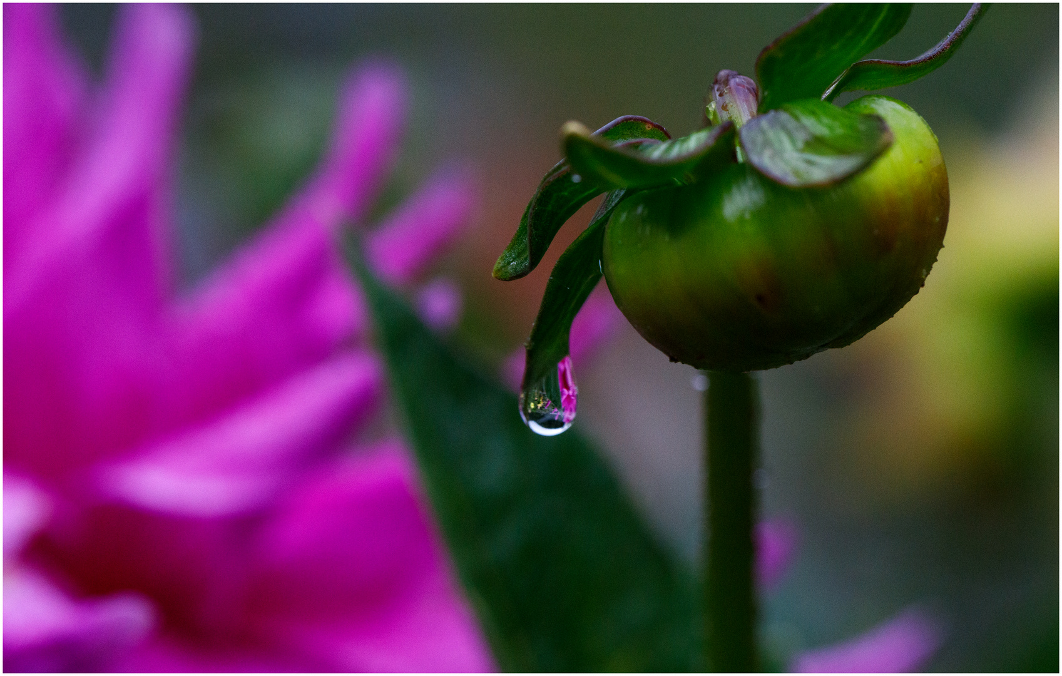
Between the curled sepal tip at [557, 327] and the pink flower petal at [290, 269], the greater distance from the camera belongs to the pink flower petal.
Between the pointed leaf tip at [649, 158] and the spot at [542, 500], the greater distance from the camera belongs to the spot at [542, 500].
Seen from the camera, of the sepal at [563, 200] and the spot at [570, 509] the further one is the spot at [570, 509].
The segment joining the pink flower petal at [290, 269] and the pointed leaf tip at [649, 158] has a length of 8.8 cm.
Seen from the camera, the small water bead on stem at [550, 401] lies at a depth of 9.8 cm.
